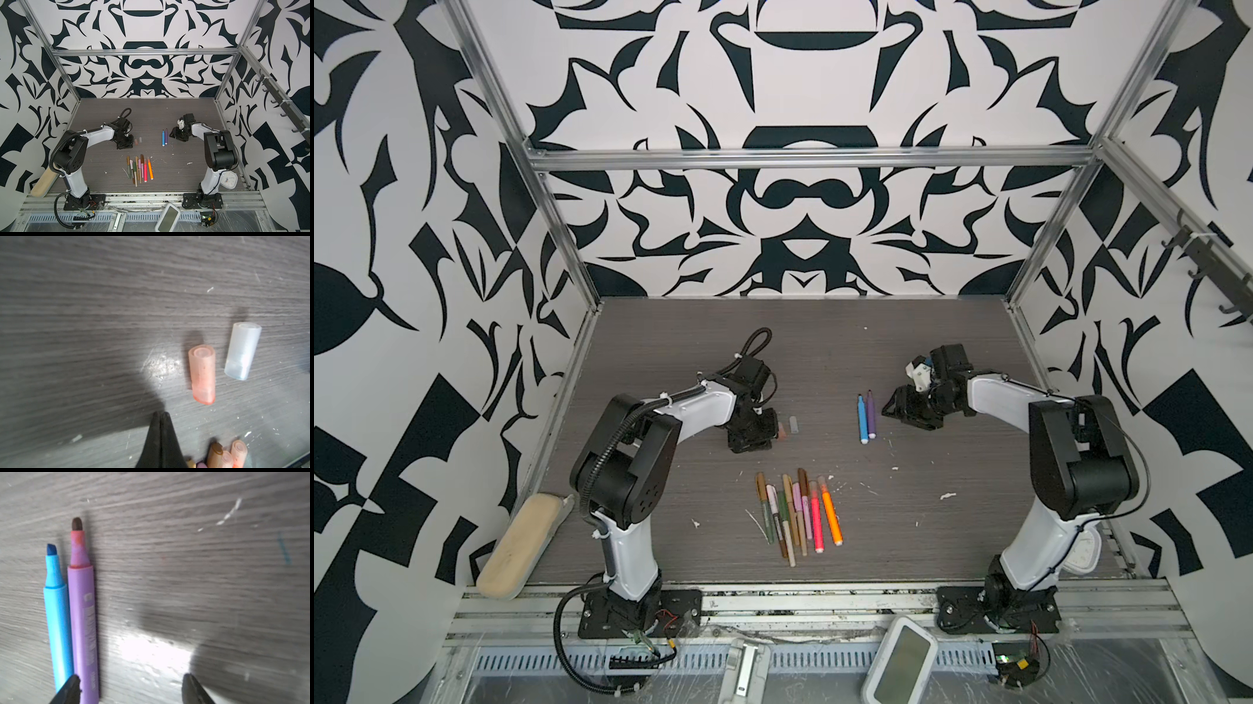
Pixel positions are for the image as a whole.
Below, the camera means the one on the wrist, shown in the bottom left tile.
Operator: What's the z-distance of the purple marker at (84, 632) from the camera? Tell me briefly.
Robot: Roughly 0.118 metres.
Operator: Does the extended centerline of the gripper come within 0.05 metres of the purple marker at (84, 632)? Return a boolean.
Robot: True
Operator: How big is the sideways gap from the hand to the blue marker at (58, 620), and which way? Tell me briefly.
Robot: 0.045 metres left or so.
Operator: State the up/down offset of the blue marker at (58, 620) from the gripper's pointing line in the gripper frame. Tell me briefly.
Robot: I'd say 0.008 metres up.
